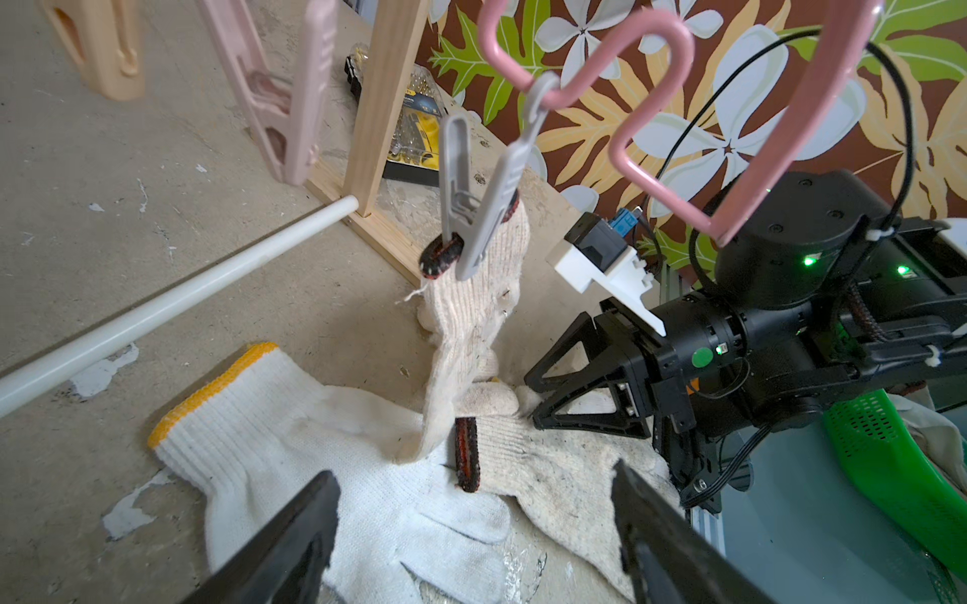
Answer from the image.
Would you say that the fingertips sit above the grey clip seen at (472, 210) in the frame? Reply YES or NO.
NO

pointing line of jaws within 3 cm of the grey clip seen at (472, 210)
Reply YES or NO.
NO

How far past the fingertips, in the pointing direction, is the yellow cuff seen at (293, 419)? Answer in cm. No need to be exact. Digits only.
9

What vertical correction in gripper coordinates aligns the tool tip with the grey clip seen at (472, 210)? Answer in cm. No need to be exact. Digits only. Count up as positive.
6

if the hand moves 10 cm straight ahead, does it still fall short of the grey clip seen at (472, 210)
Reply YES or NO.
NO

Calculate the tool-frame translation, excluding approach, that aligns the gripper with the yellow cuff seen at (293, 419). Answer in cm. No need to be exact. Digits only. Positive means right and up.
(-11, -7)

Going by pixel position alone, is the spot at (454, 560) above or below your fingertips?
below

